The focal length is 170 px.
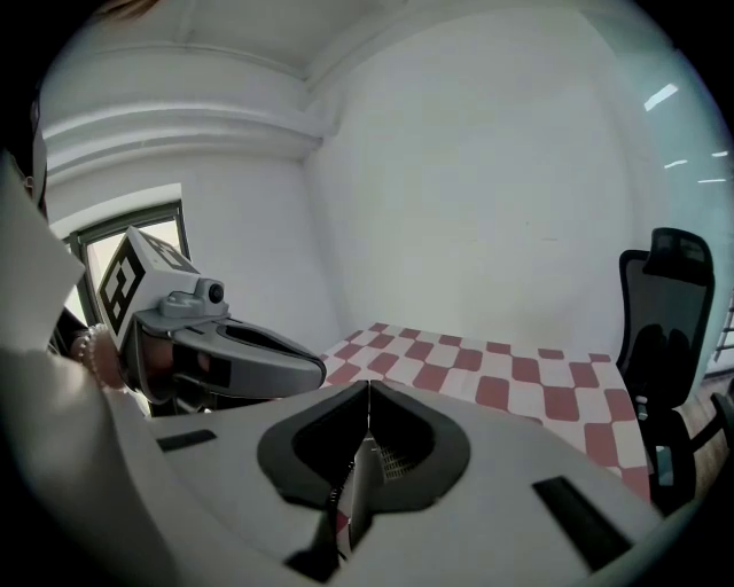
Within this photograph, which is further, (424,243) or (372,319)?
(372,319)

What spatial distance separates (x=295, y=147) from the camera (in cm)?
110.7

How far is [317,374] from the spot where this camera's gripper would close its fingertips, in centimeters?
3.0

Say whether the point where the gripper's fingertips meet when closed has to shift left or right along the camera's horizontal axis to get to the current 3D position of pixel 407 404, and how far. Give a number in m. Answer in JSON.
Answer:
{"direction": "right", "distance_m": 0.025}

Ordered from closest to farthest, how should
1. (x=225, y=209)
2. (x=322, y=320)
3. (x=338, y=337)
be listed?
(x=225, y=209), (x=322, y=320), (x=338, y=337)

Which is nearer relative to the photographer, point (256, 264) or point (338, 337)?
point (256, 264)

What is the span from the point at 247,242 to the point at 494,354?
1486mm

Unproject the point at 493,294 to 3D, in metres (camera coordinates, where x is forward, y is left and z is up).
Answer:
(0.836, -0.688, -0.004)

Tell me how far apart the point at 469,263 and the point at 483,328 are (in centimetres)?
40.4

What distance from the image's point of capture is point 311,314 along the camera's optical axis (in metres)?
1.56

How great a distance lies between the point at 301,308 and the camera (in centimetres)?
146.6

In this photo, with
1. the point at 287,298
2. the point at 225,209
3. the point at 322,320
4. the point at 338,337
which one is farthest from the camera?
the point at 338,337

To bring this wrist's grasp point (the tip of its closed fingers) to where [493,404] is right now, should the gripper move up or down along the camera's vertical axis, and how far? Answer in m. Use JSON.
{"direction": "down", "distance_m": 0.154}

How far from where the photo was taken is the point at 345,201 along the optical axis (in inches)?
48.21

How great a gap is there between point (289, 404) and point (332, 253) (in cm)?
152.0

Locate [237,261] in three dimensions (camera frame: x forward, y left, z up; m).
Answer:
(1.032, 0.915, 0.220)

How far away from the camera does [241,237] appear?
1037 millimetres

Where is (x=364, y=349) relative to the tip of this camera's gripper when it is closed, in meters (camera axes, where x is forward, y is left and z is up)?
(0.434, 0.009, -0.126)

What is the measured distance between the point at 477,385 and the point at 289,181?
1.79m

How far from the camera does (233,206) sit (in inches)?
37.91

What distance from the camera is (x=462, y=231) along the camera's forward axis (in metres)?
0.84

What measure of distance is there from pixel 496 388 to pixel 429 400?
341mm

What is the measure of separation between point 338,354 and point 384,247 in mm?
844

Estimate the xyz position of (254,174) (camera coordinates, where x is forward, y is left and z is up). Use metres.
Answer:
(1.039, 0.889, 0.919)

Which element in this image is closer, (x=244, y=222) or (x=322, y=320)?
(x=244, y=222)

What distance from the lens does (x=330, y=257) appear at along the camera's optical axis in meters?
1.53

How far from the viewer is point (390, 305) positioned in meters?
1.31
